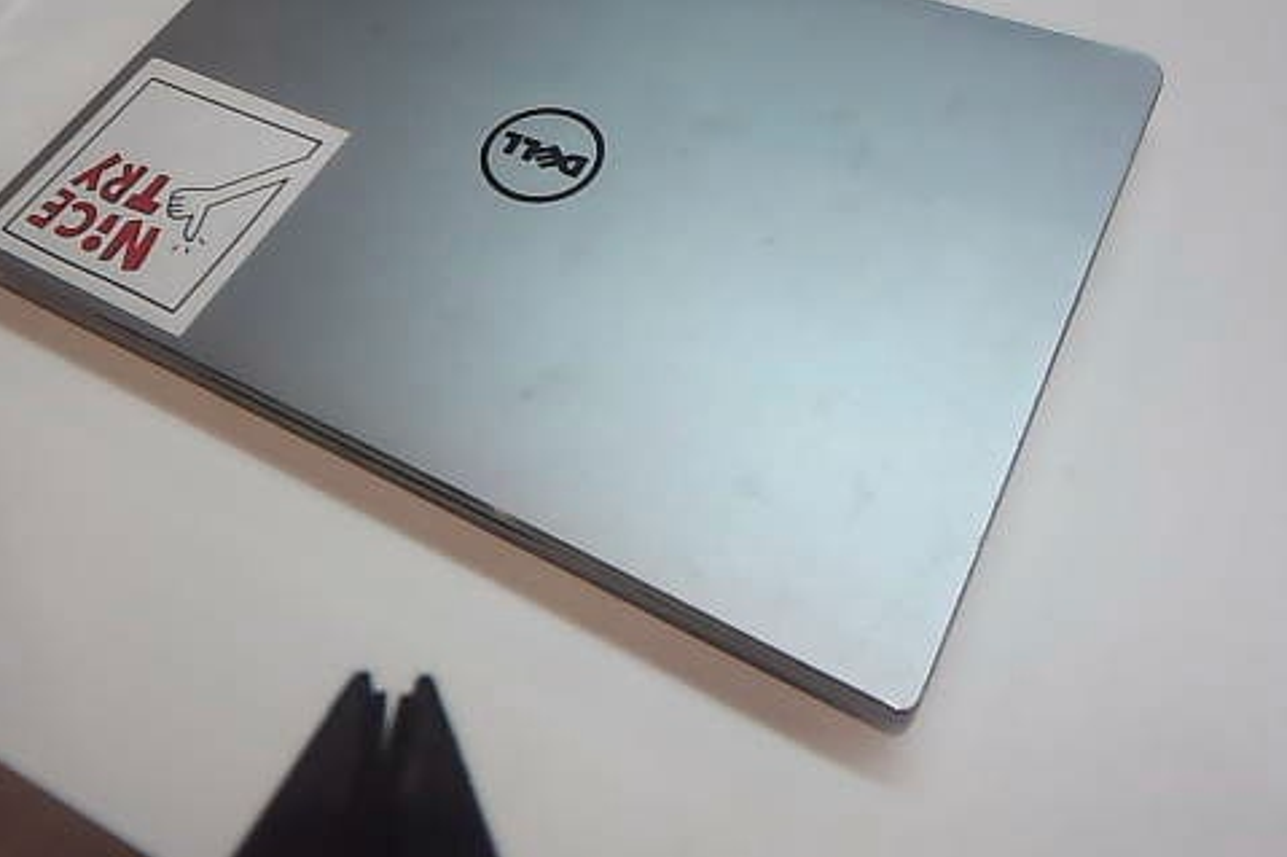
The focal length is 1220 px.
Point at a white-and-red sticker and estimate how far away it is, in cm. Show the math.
Location: (146, 213)
Opposite edges: (78, 286), (244, 92)
Size in pixels = √((244 - 78)² + (286 - 92)²) = 255 px
Physical size ≈ 8.9 cm
Depth = focal length × physical size / size in pixels = 1220 × 8.9 / 255 = 42.6 cm
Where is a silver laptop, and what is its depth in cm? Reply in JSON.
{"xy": [670, 253], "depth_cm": 36.5}
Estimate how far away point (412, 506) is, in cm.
34.7
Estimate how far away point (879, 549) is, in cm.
30.3
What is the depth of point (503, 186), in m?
0.39
